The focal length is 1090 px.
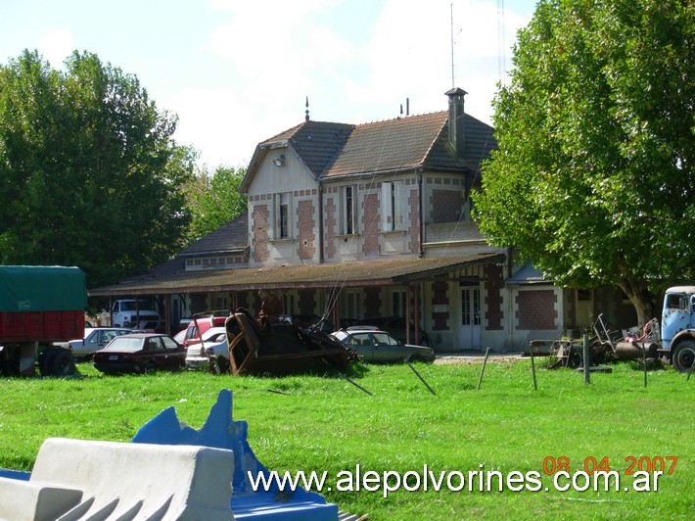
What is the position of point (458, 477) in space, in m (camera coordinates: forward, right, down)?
(11.76, 1.20, 2.35)

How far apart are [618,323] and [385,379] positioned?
59.1 ft

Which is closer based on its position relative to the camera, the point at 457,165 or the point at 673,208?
the point at 673,208

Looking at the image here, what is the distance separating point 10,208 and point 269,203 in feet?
45.3

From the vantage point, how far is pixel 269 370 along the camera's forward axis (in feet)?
94.7

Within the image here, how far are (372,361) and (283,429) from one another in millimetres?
18395

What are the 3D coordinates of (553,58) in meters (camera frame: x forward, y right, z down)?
(33.28, 6.31, -6.19)

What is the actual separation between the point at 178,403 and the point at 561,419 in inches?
305

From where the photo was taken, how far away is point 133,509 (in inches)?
275

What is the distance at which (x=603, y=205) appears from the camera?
97.9 feet

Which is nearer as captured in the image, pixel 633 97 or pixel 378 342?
pixel 633 97

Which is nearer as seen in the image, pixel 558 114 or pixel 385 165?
pixel 558 114

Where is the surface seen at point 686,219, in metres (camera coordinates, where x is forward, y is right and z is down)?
(28.23, 8.82, -1.06)

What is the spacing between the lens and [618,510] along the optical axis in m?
10.2

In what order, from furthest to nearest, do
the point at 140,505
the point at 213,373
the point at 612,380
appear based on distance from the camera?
the point at 213,373 → the point at 612,380 → the point at 140,505

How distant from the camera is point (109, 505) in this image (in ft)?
23.6

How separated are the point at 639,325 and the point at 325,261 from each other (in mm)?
17304

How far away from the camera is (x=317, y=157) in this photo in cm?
4950

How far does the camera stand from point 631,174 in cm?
2898

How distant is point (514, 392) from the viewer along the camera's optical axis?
22.2 m

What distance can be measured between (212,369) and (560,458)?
1966 centimetres

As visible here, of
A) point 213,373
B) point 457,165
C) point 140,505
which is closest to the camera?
point 140,505

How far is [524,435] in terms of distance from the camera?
15.0 m
